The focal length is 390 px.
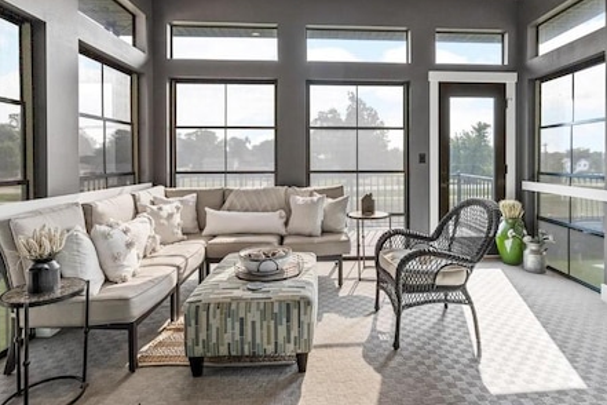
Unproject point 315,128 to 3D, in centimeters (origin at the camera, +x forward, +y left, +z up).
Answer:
(474, -16, 91)

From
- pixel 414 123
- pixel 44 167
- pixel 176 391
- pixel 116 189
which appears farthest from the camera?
pixel 414 123

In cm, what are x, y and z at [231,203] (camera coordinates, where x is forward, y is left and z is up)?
(429, 75, 1)

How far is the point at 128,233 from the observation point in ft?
9.28

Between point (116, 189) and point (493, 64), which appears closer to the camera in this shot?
point (116, 189)

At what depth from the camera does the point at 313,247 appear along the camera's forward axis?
151 inches

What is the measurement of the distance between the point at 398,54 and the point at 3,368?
14.9 feet

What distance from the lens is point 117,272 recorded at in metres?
2.66

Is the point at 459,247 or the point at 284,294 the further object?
the point at 459,247

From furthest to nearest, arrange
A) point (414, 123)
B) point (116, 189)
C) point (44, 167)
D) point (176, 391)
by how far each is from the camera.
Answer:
point (414, 123) > point (116, 189) > point (44, 167) > point (176, 391)

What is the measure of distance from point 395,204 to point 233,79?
247 centimetres

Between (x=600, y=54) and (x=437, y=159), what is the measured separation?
6.22 ft

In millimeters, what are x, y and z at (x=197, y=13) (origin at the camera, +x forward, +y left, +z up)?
(4436, 1206, 2178)

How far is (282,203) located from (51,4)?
2.60 meters

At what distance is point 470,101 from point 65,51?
4171mm

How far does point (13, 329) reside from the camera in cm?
254

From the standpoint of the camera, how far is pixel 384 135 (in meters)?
4.75

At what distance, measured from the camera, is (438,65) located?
4.55m

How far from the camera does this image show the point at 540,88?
4.39 m

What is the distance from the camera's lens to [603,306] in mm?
3281

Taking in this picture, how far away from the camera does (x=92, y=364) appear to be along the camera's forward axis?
263 cm

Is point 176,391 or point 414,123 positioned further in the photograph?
point 414,123

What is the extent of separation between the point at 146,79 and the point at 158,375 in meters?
3.22
